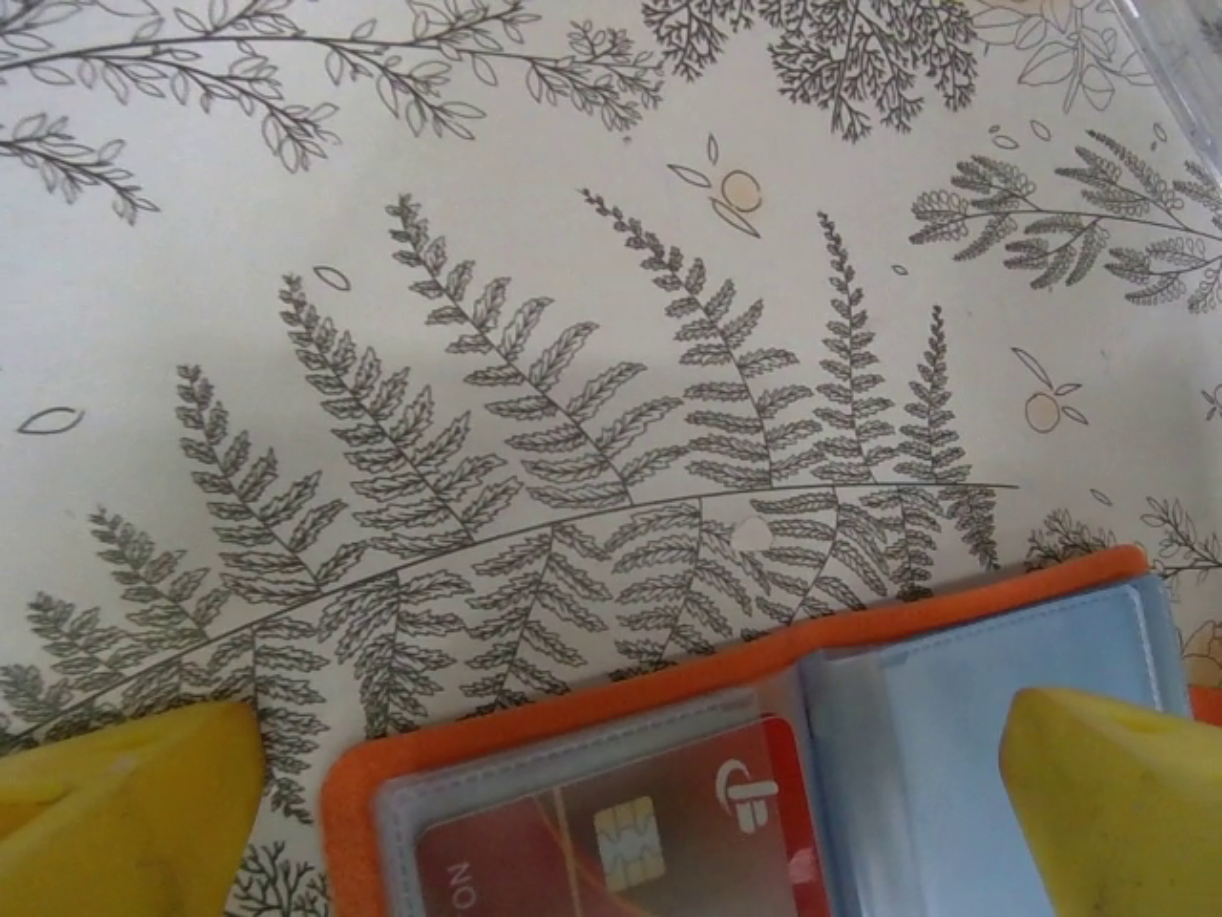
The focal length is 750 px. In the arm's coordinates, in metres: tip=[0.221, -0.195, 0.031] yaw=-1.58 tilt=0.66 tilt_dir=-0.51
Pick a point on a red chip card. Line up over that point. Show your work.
Red chip card: pixel (631, 841)
Where the gripper would land: (610, 718)
Error right in the picture ~ 0.001 m
Error up in the picture ~ -0.015 m
Picture right, in the arm's axes = (cos(yaw), sin(yaw)) = (cos(-1.58), sin(-1.58)) = (-0.009, -1.000)
Picture up, in the arm's axes = (-sin(yaw), cos(yaw)) = (1.000, -0.009)
Move = error right * picture right + error up * picture up = 0.001 * (-0.009, -1.000) + (-0.015) * (1.000, -0.009) = (-0.015, -0.001) m
New position = tip + move = (0.221, -0.195) + (-0.015, -0.001) = (0.206, -0.196) m
Length of the move = sqrt((-0.015)**2 + (-0.001)**2) = 0.015 m
Lined up before moving (within 0.02 m)? 0.015 < 0.02, so yes
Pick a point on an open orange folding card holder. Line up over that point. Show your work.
Open orange folding card holder: pixel (993, 669)
Where the gripper would land: (610, 718)
Error right in the picture ~ 0.063 m
Error up in the picture ~ 0.003 m
Picture right, in the arm's axes = (cos(yaw), sin(yaw)) = (cos(-1.58), sin(-1.58)) = (-0.009, -1.000)
Picture up, in the arm's axes = (-sin(yaw), cos(yaw)) = (1.000, -0.009)
Move = error right * picture right + error up * picture up = 0.063 * (-0.009, -1.000) + 0.003 * (1.000, -0.009) = (0.002, -0.063) m
New position = tip + move = (0.221, -0.195) + (0.002, -0.063) = (0.223, -0.258) m
Length of the move = sqrt(0.002**2 + (-0.063)**2) = 0.063 m
Lined up before moving (within 0.02 m)? 0.063 >= 0.02, so no
